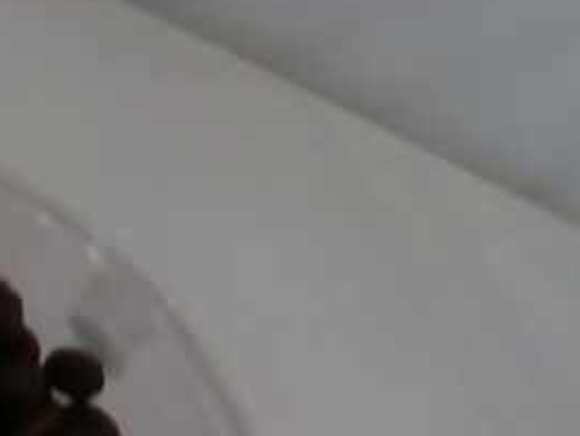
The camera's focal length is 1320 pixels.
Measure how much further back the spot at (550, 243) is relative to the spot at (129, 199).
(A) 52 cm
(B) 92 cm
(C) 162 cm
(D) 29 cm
D
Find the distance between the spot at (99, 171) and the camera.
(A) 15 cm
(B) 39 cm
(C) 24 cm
B
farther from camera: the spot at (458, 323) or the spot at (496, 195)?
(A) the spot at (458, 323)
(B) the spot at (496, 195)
B
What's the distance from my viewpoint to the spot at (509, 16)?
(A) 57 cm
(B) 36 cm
A
